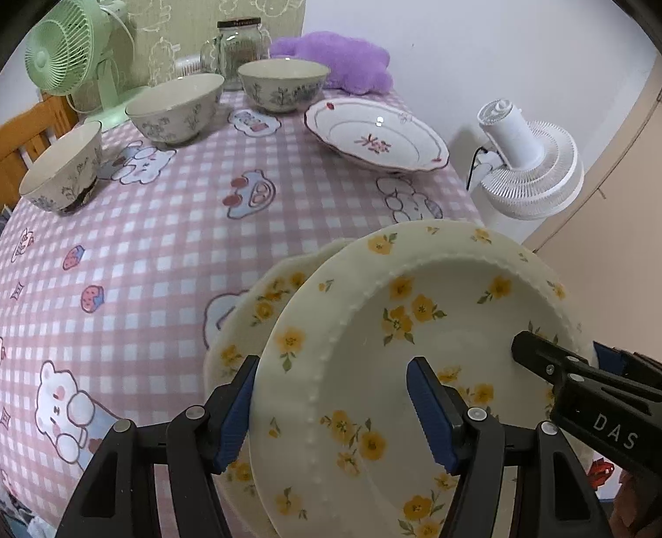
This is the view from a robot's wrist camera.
The distance from the camera to the surface at (379, 264) is 118 mm.
The actual distance between the pink checked cloth @ (158, 247) and the surface at (537, 180) is close to 641 mm.
The direct distance between the surface at (379, 264) and the purple plush @ (337, 59) works out to 429 mm.
